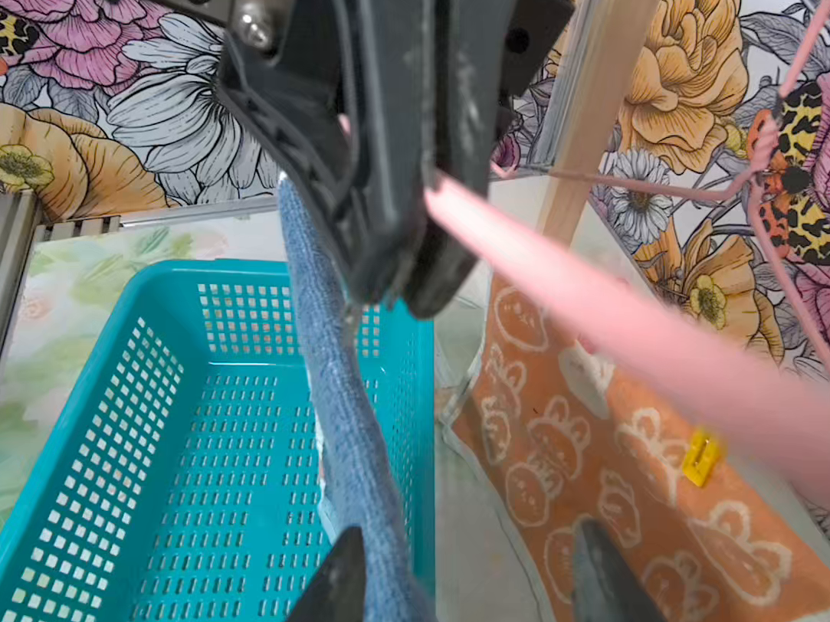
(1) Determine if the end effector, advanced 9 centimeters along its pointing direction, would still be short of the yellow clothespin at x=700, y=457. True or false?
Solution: True.
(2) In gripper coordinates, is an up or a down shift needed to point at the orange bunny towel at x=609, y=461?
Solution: Down.
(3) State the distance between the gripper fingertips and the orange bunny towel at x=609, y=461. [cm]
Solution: 27.9 centimeters.
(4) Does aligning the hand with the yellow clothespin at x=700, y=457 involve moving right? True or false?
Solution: True.
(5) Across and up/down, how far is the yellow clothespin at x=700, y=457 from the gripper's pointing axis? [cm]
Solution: Right: 11.4 centimeters, down: 11.6 centimeters.
